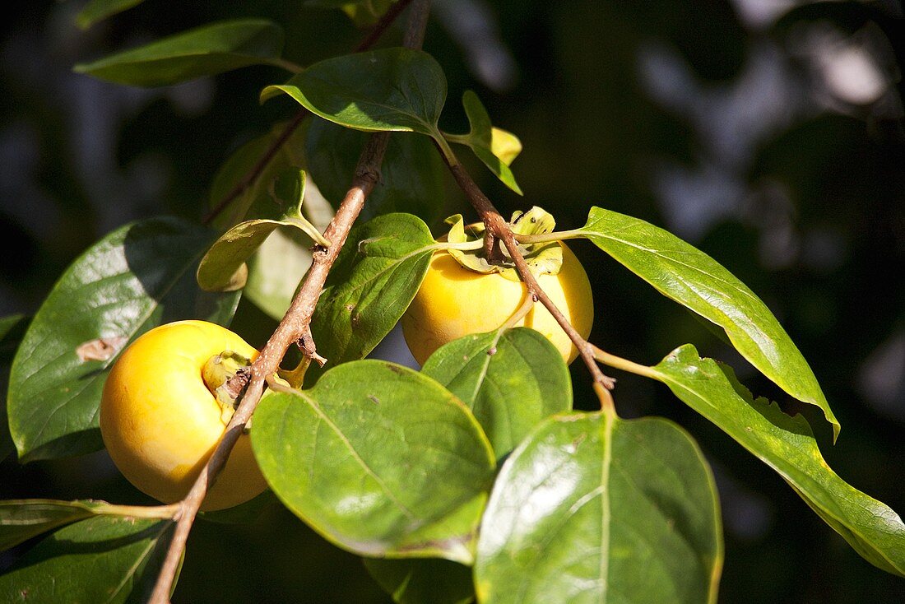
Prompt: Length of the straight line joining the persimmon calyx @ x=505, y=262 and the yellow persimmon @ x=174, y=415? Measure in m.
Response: 0.13 m

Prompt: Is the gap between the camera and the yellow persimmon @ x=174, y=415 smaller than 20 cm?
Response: no

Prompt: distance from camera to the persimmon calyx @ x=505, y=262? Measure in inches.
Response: 18 in

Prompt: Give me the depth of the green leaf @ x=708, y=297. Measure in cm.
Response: 44 cm

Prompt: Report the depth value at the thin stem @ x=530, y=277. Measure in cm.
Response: 44 cm

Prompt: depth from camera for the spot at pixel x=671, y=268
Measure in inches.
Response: 17 in

